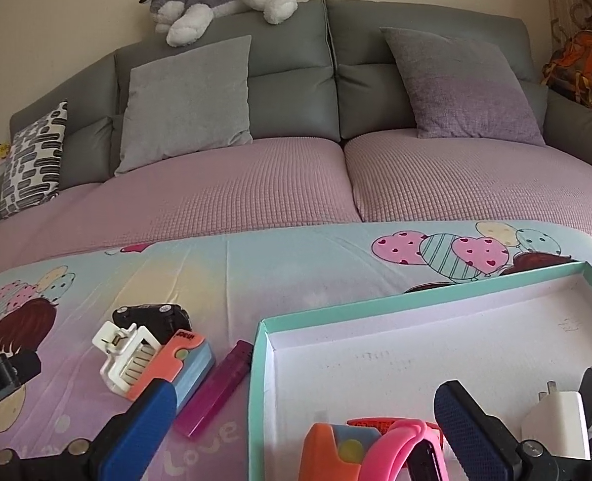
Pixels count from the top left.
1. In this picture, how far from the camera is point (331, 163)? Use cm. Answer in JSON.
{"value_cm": 63.6}
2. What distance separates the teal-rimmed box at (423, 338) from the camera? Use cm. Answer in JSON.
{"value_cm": 19.5}
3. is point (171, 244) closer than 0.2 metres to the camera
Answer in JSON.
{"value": false}
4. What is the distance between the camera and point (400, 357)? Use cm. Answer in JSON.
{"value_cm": 18.4}
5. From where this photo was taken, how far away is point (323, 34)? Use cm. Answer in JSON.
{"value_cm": 86.7}
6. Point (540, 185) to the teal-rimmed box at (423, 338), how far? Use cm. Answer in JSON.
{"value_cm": 43.5}
